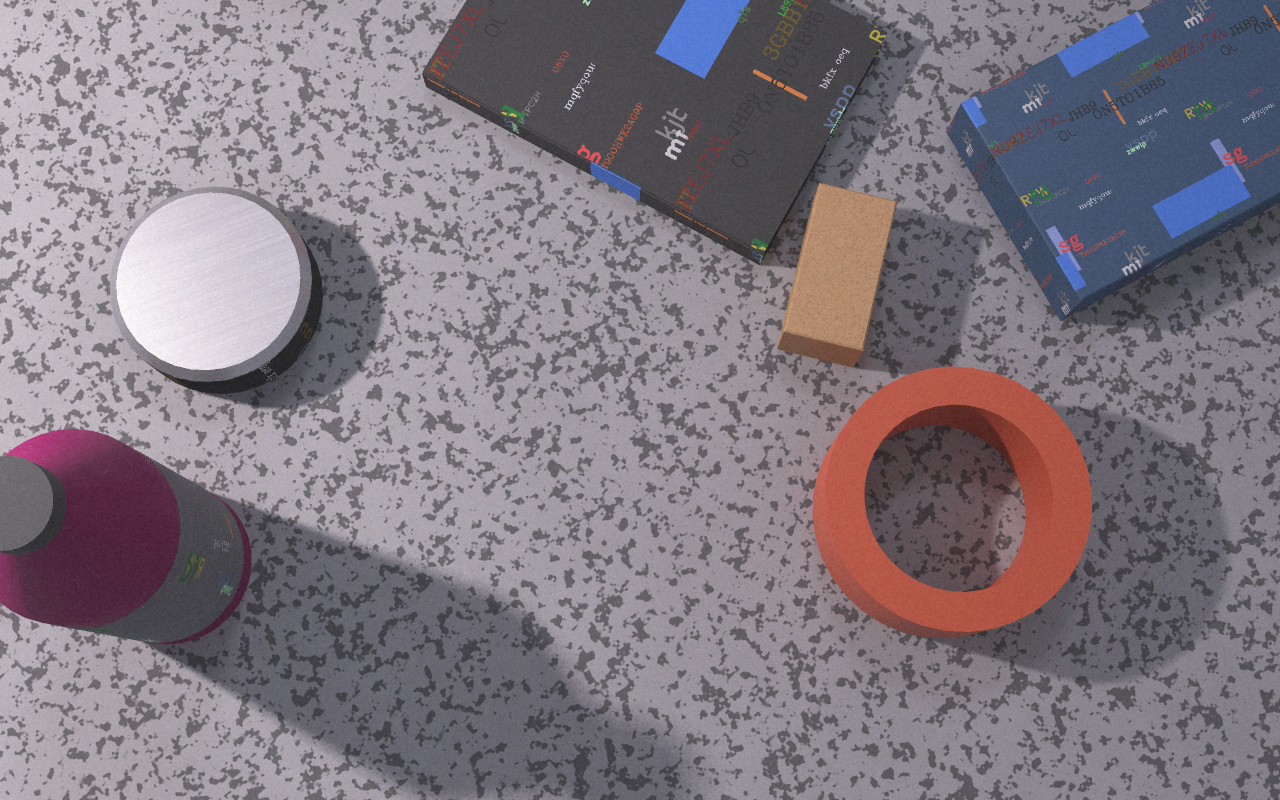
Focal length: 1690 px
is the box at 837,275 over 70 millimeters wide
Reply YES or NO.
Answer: NO
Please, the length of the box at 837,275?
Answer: That's around 72 millimeters.
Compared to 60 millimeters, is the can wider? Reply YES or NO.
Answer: YES
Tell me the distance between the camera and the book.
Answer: Estimated at 745 millimeters.
